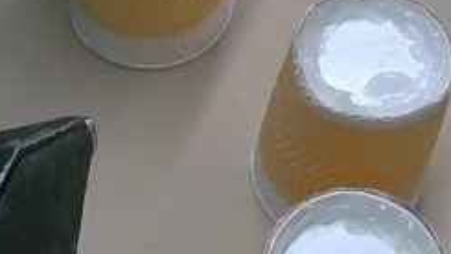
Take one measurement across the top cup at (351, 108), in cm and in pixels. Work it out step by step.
True size ≈ 5.7 cm
Edge pixels: (275, 85), (437, 136)
Size in the image = √((437 − 275)² + (136 − 85)²) = 170 px
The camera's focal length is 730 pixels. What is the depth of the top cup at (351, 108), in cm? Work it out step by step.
Distance = focal length × true size / size in the image = 730 × 5.7 / 170 = 24.5 cm
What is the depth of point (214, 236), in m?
0.29
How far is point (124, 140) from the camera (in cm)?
30.3
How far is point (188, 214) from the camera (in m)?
0.29
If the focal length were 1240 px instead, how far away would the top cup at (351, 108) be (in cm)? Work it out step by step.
Distance = focal length × true size / size in the image = 1240 × 5.7 / 170 = 41.6 cm
